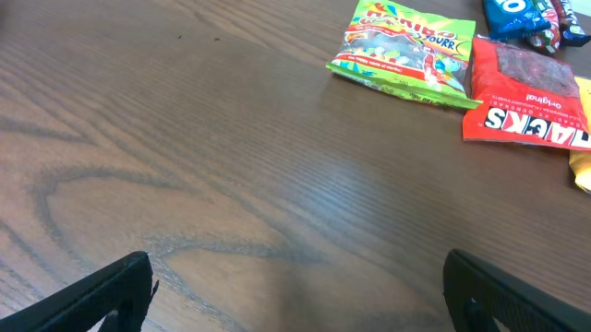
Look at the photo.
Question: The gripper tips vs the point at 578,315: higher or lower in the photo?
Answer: Higher.

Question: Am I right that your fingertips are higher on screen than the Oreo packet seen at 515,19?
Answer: No.

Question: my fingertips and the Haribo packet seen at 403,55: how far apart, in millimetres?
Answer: About 266 millimetres.

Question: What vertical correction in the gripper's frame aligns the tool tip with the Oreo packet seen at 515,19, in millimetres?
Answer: 82 millimetres up.

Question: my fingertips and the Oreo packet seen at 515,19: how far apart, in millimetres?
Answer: About 422 millimetres.

